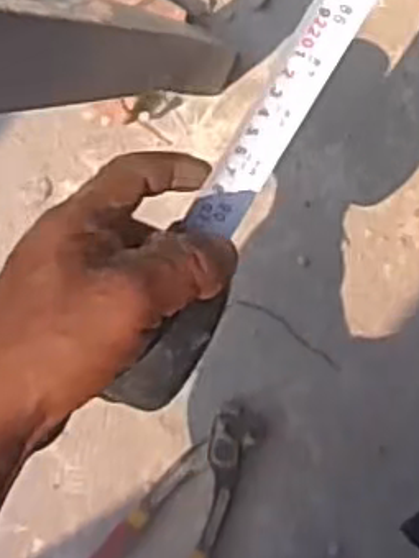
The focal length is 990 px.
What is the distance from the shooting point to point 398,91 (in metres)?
0.597

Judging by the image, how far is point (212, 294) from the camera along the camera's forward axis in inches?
15.34

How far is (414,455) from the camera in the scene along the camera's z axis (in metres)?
0.638

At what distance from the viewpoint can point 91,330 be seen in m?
0.361

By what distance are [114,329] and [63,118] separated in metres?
0.303

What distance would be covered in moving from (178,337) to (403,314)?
27.2 cm

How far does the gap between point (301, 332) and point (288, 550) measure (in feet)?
0.469

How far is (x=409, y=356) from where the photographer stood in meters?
0.633

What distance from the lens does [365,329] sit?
0.630 meters

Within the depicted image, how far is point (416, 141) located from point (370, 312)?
0.112 meters

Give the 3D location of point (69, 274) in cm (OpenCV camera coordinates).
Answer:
(-5.0, -0.2, 36.6)

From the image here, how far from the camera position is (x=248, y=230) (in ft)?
2.074

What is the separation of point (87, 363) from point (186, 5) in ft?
1.003

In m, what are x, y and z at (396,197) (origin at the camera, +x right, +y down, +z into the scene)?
(0.117, -0.050, 0.611)

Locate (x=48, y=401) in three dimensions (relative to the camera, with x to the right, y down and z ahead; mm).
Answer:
(-55, 42, 365)

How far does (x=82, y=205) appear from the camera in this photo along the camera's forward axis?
1.295 feet

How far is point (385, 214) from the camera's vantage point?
61.5 cm

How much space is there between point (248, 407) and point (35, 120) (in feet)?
0.745
